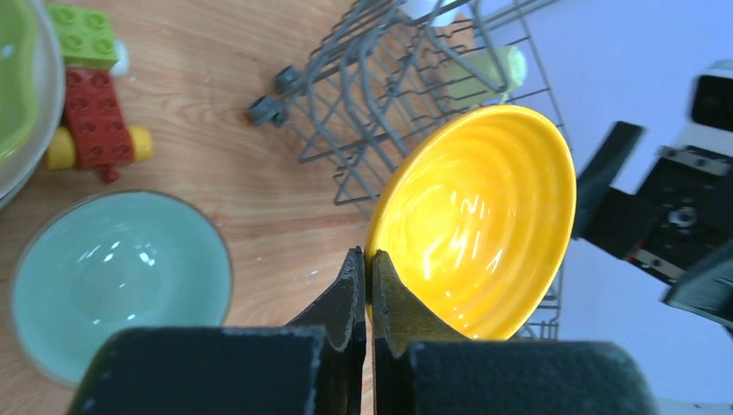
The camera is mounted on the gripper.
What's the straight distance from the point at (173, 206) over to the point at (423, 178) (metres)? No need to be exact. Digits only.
0.18
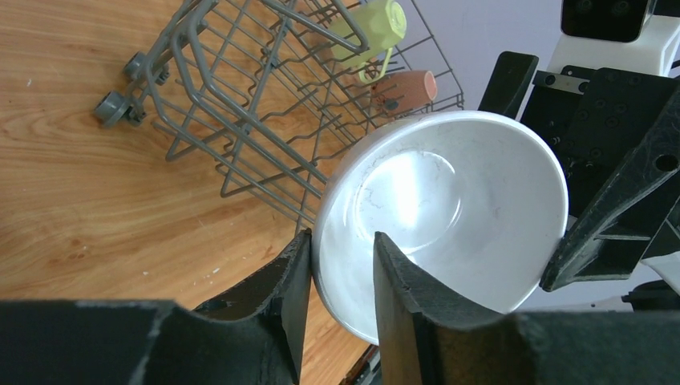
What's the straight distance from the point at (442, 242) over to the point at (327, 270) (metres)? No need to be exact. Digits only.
0.07
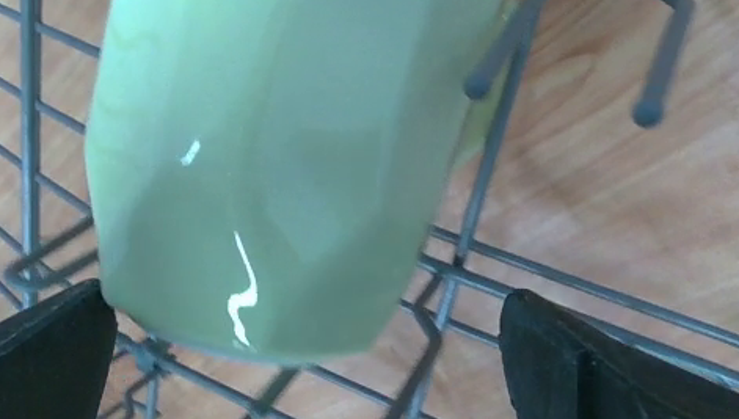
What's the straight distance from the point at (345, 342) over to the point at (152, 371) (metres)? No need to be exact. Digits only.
0.16
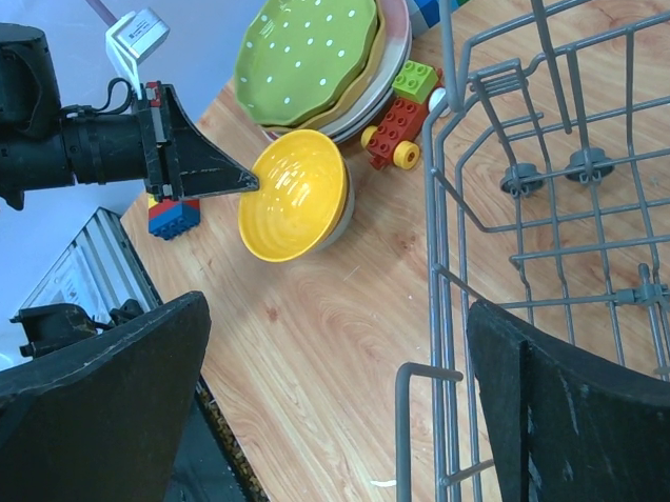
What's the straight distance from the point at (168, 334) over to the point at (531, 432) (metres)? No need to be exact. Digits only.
0.09
